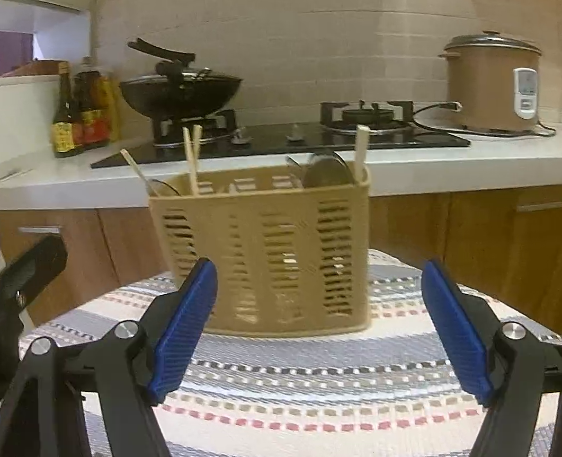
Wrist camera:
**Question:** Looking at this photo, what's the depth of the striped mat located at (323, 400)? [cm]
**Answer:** Around 22.2cm

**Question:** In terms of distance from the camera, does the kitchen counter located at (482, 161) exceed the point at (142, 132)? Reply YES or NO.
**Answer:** NO

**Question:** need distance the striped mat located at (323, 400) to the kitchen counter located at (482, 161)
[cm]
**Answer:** Around 39.2cm

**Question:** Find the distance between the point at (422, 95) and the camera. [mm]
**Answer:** Around 895mm

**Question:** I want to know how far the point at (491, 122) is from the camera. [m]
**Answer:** Around 0.610m

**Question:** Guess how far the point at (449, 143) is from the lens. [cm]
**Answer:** Around 48.7cm

